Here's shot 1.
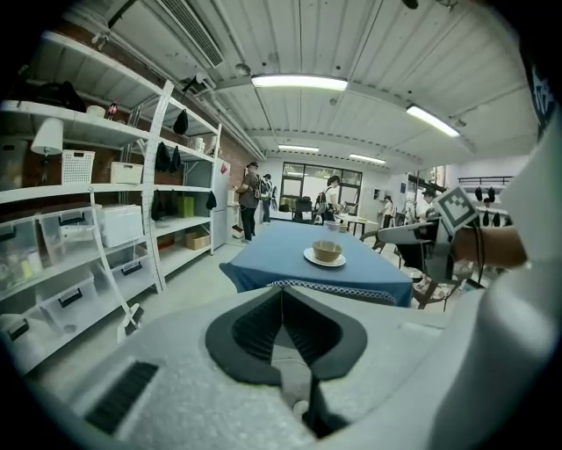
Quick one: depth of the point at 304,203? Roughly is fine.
13 ft, roughly.
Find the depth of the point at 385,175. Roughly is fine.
I'd say 15 ft.
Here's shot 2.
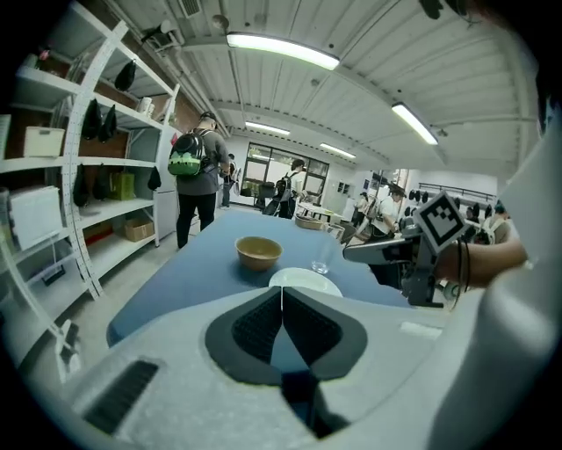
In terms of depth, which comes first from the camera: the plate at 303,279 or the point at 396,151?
The plate at 303,279, I think.
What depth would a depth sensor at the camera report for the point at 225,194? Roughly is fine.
I'd say 13 ft.
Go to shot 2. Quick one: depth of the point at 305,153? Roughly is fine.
16 ft or so.
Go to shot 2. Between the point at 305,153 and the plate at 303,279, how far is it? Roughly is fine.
Somewhere around 18 ft.
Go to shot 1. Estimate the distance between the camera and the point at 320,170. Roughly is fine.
The depth is 17 ft.
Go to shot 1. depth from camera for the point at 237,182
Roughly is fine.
The depth is 13 ft.
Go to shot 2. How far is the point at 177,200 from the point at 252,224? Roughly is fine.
Roughly 6 ft.
